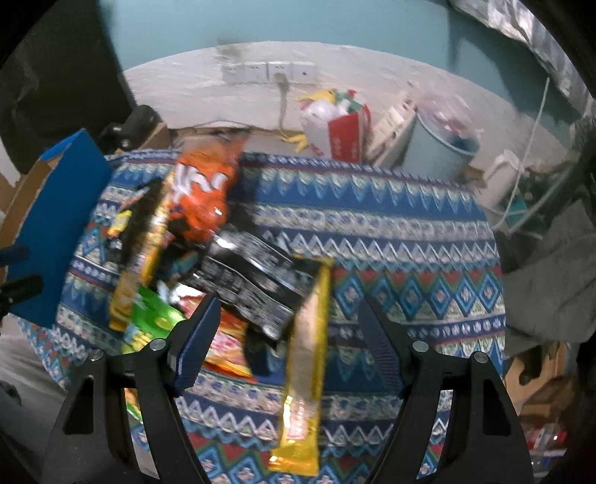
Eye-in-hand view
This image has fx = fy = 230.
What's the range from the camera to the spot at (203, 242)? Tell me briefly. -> About 22.8 cm.
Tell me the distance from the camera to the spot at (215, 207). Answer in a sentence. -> The depth is 21.4 cm.
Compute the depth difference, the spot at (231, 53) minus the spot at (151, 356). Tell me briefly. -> by 52.3 cm
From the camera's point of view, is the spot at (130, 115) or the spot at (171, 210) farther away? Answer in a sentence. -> That's the spot at (130, 115).
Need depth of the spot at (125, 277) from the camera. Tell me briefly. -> Maybe 21.4 cm.
